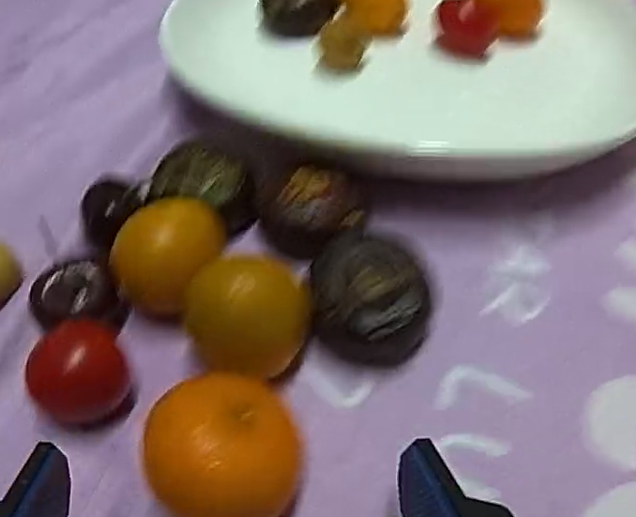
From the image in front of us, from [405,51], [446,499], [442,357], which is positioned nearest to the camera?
[446,499]

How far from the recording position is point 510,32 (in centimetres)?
28.1

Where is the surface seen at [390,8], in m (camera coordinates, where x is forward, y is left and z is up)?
(0.277, -0.040, 0.128)

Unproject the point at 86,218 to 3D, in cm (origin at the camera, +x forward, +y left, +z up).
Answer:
(19.8, 8.3, 1.6)

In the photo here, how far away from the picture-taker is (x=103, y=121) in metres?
0.26

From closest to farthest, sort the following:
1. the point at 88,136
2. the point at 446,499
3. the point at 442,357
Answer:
the point at 446,499
the point at 442,357
the point at 88,136

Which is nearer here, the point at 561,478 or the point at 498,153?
the point at 561,478

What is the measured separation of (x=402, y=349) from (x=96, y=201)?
0.390ft

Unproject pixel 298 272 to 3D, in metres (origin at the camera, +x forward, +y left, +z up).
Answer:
(0.196, 0.006, -0.005)

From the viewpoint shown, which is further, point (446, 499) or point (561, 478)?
point (561, 478)

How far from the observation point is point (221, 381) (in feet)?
0.45

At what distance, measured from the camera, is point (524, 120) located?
0.784 feet

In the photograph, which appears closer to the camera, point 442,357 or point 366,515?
point 366,515

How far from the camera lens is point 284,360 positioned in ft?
0.52

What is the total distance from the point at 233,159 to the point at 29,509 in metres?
0.15

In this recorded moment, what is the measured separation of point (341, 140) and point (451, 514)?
12.9 centimetres

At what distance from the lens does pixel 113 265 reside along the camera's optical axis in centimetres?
17.9

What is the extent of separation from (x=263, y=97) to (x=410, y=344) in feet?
0.47

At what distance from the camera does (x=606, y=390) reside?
0.16 m

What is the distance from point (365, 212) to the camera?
0.20 meters

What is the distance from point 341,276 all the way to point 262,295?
0.03m

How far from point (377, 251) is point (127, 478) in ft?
0.33

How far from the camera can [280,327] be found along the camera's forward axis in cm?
15.4
